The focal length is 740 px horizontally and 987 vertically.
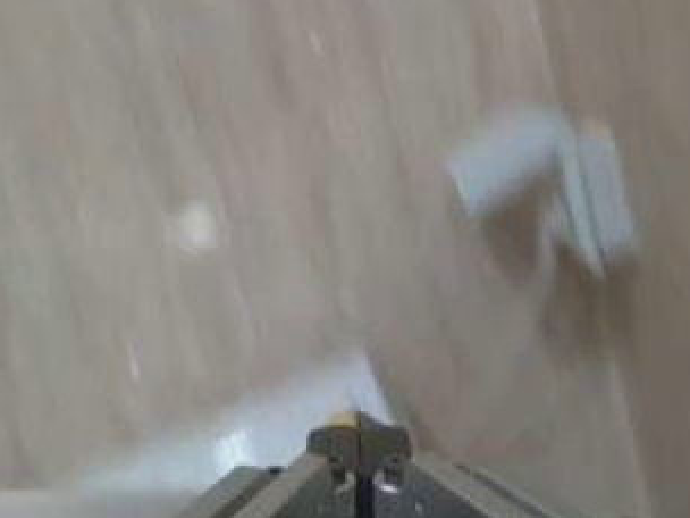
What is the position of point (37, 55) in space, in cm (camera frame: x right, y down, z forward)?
(-32.9, -16.4, 78.2)

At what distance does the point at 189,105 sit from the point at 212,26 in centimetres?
6.8

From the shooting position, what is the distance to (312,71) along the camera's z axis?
794mm

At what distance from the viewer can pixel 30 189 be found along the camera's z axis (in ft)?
2.598

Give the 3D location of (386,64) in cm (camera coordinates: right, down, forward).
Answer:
(4.6, -15.8, 79.5)

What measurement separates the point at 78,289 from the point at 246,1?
29.6 centimetres

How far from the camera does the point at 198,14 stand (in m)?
0.785

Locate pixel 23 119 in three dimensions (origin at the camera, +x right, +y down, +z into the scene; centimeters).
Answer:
(-34.5, -11.4, 78.7)

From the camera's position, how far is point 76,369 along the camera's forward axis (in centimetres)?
80.4

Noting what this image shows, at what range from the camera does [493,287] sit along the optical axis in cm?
80.1

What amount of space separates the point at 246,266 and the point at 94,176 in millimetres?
179

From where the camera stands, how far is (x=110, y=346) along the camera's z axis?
0.804 m

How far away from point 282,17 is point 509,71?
249 millimetres

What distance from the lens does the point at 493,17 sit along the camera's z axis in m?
0.793

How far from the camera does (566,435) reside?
0.809 meters

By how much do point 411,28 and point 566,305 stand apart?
0.902ft

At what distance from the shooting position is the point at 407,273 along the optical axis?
80.8 centimetres

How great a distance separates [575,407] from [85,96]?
0.585 metres
